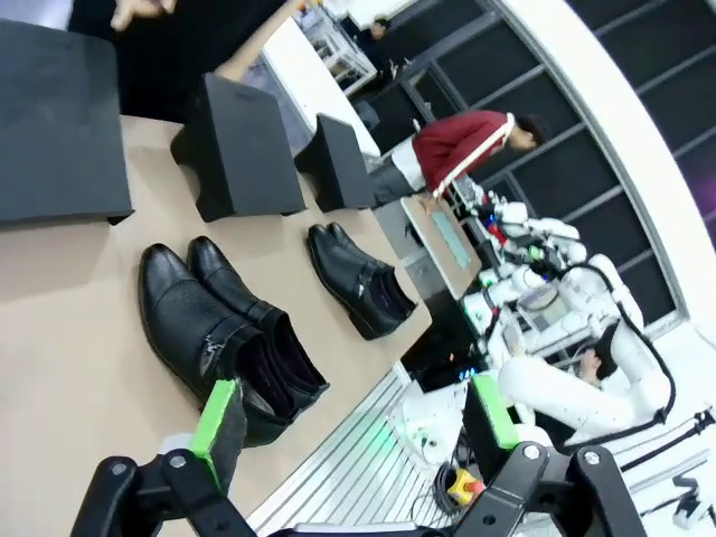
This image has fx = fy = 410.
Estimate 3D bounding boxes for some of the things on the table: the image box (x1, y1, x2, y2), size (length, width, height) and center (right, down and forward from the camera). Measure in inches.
- black leather shoe: [139, 244, 296, 447]; [10.2, 3.2, 3.6]; [-6.8, 3.3, 16.9] in

